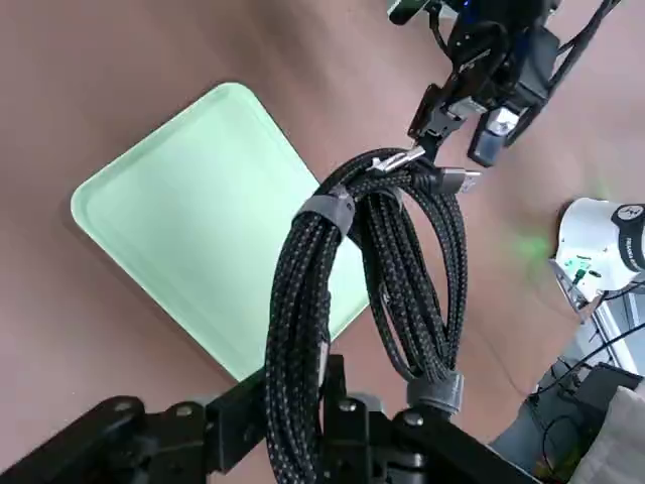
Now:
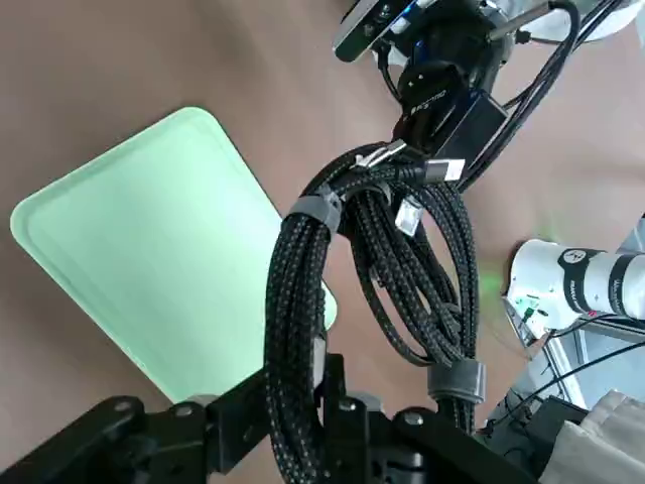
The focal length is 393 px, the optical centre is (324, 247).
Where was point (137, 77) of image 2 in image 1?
[174, 57]
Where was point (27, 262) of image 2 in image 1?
[88, 245]
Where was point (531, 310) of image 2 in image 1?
[582, 271]
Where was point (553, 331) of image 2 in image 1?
[606, 293]
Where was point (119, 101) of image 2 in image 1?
[159, 83]
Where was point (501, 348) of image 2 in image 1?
[550, 312]
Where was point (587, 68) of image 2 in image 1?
[643, 4]
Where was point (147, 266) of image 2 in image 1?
[197, 244]
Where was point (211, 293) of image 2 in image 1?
[259, 268]
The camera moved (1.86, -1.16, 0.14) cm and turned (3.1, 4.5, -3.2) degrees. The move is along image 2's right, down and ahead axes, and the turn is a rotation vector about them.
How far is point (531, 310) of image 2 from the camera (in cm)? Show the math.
In image 1: (582, 271)
Lens distortion: small
Corrected for the turn = (582, 271) rotated by (-3.1, -4.5, 3.2) degrees = (539, 304)
Disparity in x = 539 - 531 = 8 px, too small to triangulate
Depth ≈ 84.8 cm
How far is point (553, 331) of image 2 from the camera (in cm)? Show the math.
In image 1: (606, 293)
Lens distortion: small
Corrected for the turn = (606, 293) rotated by (-3.1, -4.5, 3.2) degrees = (560, 326)
Disparity in x = 560 - 553 = 7 px, too small to triangulate
Depth ≈ 93.6 cm
